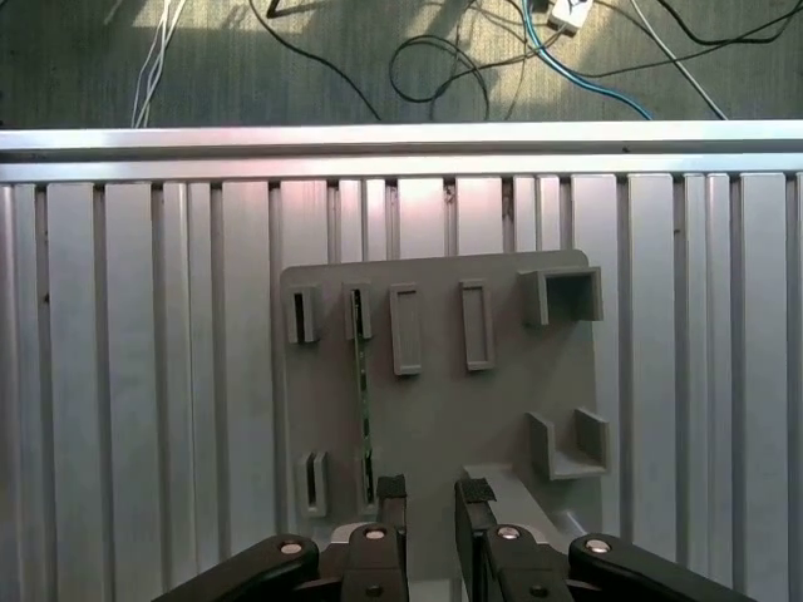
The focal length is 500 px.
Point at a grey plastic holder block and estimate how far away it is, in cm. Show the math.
Pixel: (478, 325)
Endpoints: (474, 280), (481, 370)
Span in pixels = sqrt((481 - 474)^2 + (370 - 280)^2) = 90 px
Physical span: about 5.8 cm
Distance from the camera = focal length * physical span / span in pixels = 500 * 5.8 / 90 = 32.2 cm
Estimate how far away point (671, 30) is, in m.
1.179
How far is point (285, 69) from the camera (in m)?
1.160
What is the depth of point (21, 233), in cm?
33.5
